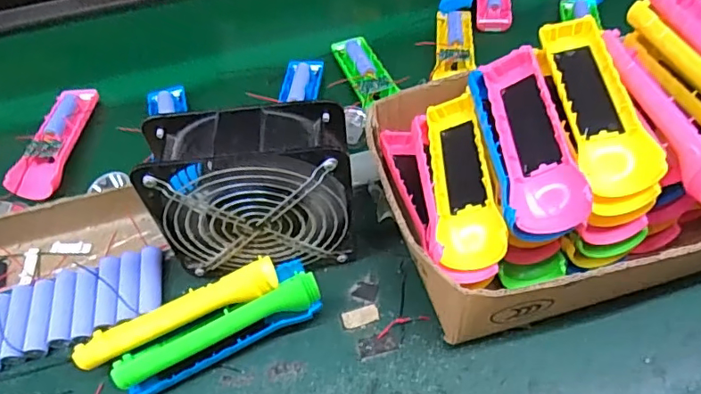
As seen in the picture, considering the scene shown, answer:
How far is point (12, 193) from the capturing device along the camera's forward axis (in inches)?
20.63

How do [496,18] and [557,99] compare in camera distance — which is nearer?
[557,99]

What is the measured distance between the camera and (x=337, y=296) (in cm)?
43.8

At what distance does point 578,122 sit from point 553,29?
0.093m

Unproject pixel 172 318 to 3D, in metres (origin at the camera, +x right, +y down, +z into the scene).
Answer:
(-0.135, 0.092, 0.391)

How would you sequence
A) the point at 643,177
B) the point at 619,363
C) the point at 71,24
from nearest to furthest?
the point at 643,177, the point at 619,363, the point at 71,24

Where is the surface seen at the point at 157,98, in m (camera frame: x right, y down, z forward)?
(-0.218, -0.111, 0.582)

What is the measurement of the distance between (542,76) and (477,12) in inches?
11.66

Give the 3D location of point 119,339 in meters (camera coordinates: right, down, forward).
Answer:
(-0.175, 0.107, 0.390)

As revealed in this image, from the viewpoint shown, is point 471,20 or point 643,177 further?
point 471,20

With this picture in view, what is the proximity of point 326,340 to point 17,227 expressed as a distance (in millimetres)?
300

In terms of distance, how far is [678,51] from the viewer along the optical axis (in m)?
0.387

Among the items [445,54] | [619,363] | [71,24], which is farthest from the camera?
[71,24]

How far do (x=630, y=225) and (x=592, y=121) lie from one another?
8.0cm

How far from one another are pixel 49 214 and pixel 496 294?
38.8 centimetres

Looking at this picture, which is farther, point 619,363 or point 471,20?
point 471,20

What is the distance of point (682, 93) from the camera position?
1.278ft

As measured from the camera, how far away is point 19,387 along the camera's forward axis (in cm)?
41.7

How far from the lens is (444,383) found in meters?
0.390

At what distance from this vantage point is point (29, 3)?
2.589 feet

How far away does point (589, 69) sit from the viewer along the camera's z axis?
41.2 centimetres

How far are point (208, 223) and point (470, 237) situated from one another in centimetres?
19.5

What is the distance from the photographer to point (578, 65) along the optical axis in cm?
41.6
